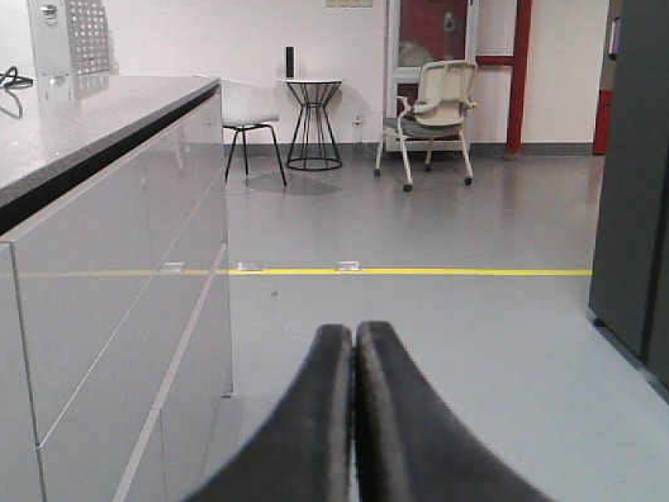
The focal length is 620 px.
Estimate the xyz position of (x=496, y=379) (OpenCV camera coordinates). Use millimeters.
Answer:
(513, 406, 2053)

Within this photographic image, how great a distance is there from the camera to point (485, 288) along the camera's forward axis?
275.5 centimetres

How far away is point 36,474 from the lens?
0.573 m

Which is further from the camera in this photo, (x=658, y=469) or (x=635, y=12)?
(x=635, y=12)

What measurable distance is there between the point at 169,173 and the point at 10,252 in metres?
0.544

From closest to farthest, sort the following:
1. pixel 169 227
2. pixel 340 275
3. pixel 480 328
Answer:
pixel 169 227, pixel 480 328, pixel 340 275

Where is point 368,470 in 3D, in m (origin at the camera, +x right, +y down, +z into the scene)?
(0.005, 0.032, 0.095)

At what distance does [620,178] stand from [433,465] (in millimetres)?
2299

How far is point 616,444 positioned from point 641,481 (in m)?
0.146

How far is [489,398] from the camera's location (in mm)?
1948

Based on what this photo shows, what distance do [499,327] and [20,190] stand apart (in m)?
2.090

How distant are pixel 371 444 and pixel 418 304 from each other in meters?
2.509

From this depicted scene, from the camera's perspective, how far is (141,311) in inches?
35.41

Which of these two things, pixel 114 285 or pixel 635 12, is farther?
pixel 635 12

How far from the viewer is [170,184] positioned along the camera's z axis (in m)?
1.052

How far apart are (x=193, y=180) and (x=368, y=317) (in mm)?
1338

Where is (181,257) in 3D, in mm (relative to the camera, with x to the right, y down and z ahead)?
(-283, 13, 1158)

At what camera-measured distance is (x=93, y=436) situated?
71.5 cm

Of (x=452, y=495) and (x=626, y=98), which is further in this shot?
(x=626, y=98)

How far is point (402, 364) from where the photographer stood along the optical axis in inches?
3.91

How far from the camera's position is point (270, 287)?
272.3cm

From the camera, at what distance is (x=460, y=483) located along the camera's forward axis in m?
0.071

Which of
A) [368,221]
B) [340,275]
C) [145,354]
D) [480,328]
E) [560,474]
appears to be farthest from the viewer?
[368,221]
